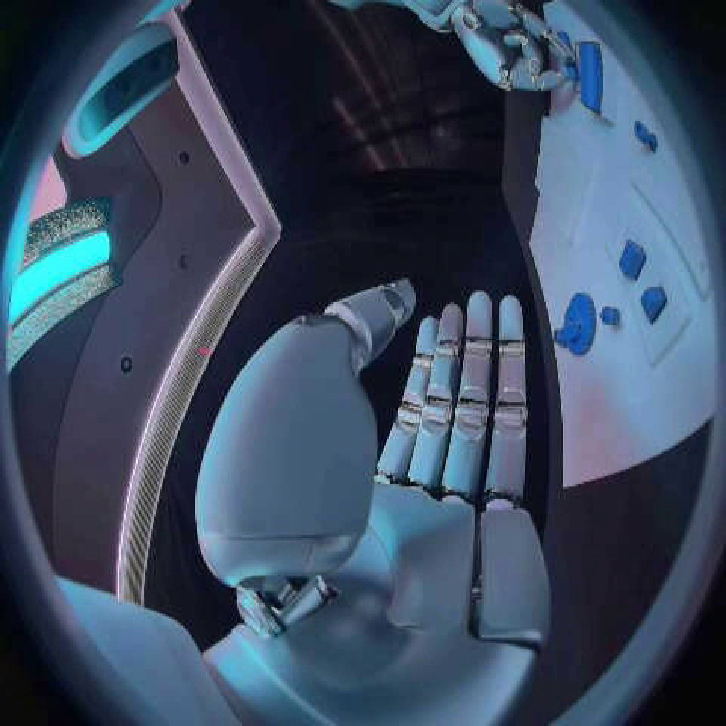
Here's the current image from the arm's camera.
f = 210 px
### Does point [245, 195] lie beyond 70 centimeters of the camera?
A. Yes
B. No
A.

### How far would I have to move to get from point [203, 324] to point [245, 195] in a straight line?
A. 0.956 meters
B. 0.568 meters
A.

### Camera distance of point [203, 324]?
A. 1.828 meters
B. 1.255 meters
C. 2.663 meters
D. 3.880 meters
B.

